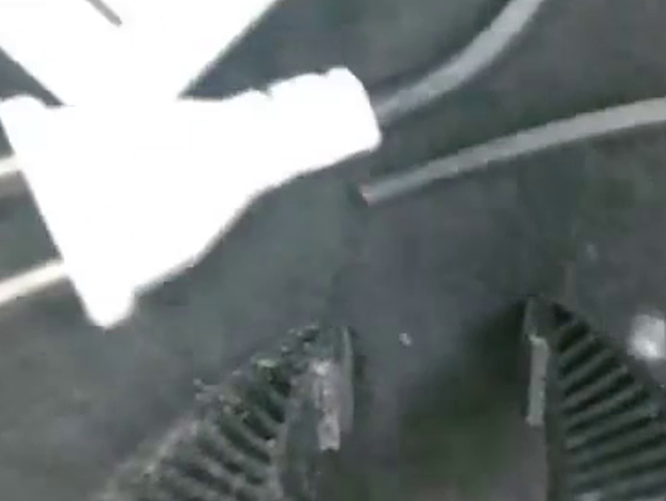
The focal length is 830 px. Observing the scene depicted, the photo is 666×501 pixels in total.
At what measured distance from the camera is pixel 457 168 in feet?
0.357

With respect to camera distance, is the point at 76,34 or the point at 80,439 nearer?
the point at 76,34

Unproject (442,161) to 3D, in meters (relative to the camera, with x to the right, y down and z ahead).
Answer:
(0.014, -0.012, 0.108)

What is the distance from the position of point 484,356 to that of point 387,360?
0.048ft

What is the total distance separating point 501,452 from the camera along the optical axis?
0.427 feet

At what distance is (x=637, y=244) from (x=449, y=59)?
0.130 feet

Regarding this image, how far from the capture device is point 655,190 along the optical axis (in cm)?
11.3

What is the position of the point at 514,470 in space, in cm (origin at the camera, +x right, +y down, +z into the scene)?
(2.9, 3.5, 13.2)

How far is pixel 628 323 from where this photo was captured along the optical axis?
0.123 meters

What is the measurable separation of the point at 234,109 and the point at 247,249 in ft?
0.062

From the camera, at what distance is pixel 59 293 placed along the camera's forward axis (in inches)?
4.35

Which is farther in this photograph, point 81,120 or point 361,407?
point 361,407

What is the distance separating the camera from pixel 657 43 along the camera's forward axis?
10.4 cm

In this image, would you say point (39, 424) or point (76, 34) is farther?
point (39, 424)

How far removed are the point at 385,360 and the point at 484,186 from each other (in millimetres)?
29

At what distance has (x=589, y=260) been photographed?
4.61 inches

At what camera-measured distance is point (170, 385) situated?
118 mm

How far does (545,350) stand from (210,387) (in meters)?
0.046

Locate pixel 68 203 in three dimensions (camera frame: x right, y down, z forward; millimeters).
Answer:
(-32, -6, 105)

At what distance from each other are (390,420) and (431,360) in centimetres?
1.2

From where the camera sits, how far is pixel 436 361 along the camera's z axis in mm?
121
